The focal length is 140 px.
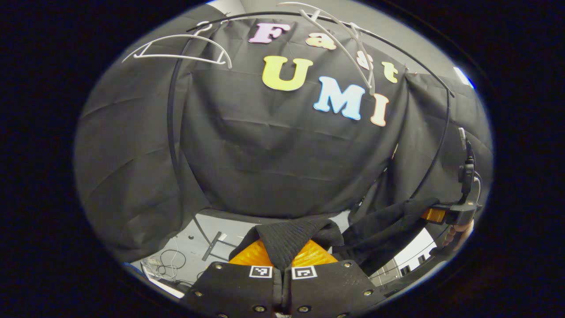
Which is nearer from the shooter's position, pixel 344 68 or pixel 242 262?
pixel 242 262

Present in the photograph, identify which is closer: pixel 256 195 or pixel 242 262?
pixel 242 262

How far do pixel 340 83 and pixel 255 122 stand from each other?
69.7cm

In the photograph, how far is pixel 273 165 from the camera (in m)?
0.98

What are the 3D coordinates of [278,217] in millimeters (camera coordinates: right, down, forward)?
(-39, 589, 1197)

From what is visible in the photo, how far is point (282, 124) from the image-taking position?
885mm

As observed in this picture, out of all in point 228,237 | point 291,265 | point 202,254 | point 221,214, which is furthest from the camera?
point 221,214

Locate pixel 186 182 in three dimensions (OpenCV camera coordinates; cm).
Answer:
(-74.3, 18.7, 89.8)

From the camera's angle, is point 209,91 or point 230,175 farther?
point 230,175

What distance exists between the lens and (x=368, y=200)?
1116 mm

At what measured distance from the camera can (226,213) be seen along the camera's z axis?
3.626ft

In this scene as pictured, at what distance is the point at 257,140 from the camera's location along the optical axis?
0.91 meters

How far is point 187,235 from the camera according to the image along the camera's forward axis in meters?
0.77

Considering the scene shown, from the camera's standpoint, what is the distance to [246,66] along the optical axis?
2.372ft

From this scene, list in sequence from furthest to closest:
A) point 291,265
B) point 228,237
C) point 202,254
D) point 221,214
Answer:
point 221,214, point 228,237, point 202,254, point 291,265

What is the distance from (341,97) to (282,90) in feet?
1.41

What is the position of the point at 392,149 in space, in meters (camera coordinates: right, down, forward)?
(1.009, -0.128, 1.007)

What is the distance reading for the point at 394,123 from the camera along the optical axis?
926mm

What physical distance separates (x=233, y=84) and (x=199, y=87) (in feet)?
0.84

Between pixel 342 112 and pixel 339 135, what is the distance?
194 millimetres

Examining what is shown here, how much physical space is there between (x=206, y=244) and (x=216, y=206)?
0.45 metres

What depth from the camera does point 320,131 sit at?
0.92 metres

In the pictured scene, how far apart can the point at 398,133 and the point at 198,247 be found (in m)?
1.95
